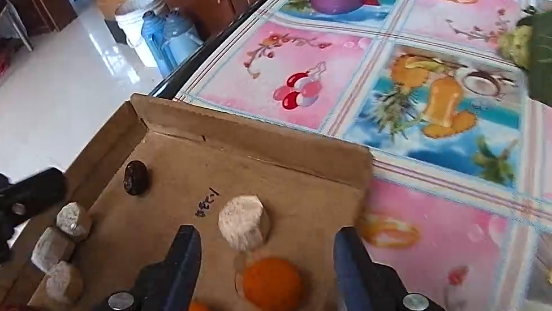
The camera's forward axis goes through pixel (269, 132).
What translation vector, in cm, points from the camera to the beige chunk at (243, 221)? Axes: x right, y down, z forward.
(-1.2, 4.3, 18.9)
